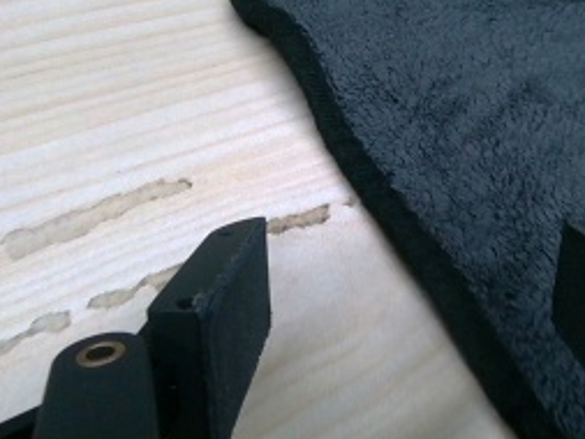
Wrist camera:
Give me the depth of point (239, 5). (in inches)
6.9 in
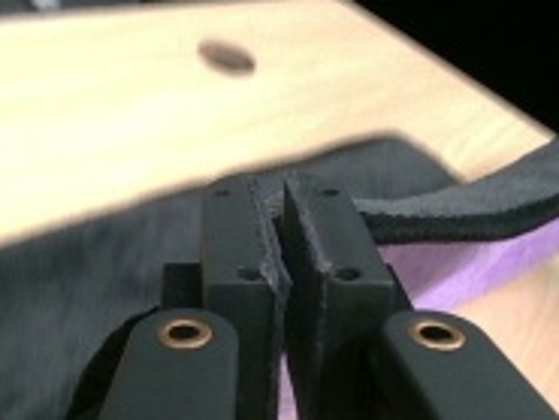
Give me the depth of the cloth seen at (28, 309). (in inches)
10.5 in
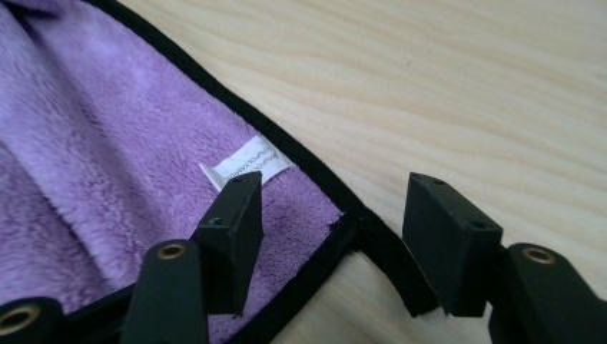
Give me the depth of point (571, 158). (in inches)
5.1 in
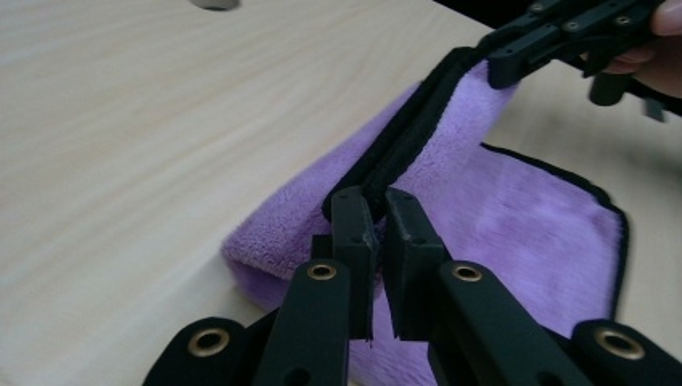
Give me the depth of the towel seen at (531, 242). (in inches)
8.6 in
